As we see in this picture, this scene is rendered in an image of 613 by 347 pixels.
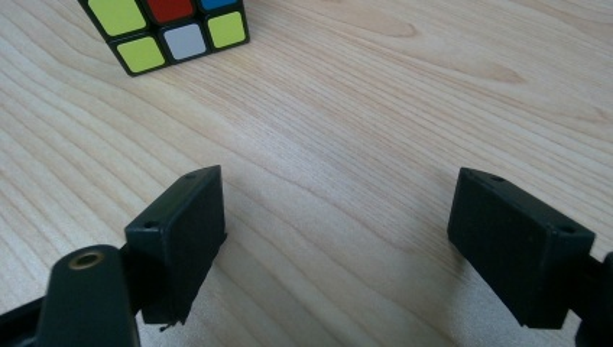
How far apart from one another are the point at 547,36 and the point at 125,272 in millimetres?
190

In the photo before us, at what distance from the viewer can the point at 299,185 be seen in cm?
11.0

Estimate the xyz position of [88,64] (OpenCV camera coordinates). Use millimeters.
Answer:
(-97, -50, 140)

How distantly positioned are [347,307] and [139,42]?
0.124 metres

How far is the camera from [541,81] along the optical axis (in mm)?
133

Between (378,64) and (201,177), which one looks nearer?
(201,177)

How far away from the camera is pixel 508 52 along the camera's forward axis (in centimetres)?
14.1

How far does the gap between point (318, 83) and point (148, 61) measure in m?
0.072

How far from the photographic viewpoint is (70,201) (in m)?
0.109

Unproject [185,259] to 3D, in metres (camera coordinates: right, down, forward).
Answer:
(-0.025, 0.018, 0.066)

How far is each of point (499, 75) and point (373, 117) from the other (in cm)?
6.1

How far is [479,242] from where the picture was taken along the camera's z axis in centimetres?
7.7

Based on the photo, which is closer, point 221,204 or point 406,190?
point 221,204

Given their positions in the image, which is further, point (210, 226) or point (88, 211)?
point (88, 211)

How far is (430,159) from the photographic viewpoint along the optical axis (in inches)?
4.53

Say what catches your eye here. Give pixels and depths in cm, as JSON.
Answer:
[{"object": "cube", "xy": [169, 29], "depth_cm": 12.3}]

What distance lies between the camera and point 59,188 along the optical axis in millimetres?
111

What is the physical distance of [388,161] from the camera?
4.52 inches
